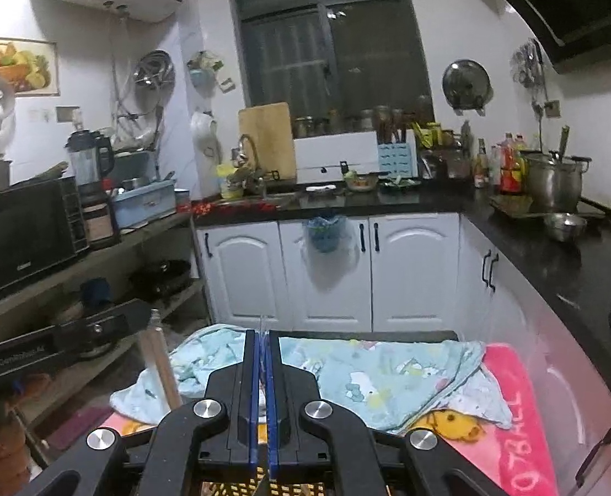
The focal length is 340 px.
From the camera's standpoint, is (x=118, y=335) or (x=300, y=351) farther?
(x=300, y=351)

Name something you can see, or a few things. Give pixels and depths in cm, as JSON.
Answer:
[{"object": "crumpled blue cloth", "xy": [347, 376], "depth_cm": 59.7}, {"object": "worktop", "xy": [523, 426], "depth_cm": 42.7}]

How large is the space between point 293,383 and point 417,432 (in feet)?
0.132

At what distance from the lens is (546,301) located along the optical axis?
55.6cm

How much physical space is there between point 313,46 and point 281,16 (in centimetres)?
31.8

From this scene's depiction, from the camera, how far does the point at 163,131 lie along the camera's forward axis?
5.851 feet

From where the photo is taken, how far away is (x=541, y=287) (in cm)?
58.2

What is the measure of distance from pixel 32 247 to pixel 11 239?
79mm

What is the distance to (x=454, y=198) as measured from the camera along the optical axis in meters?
1.421

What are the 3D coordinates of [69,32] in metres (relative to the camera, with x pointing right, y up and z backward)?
(-1.095, 1.084, -1.095)

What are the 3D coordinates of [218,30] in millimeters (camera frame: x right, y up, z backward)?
(-513, 1427, -1820)

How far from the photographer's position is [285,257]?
158.6 cm

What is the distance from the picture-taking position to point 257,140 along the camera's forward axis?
195.7cm

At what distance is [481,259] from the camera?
110.2cm

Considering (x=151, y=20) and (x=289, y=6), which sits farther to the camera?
(x=289, y=6)

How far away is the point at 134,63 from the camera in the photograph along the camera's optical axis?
1.566m

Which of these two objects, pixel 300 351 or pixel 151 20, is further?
pixel 151 20

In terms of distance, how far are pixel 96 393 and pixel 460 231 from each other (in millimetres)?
1588
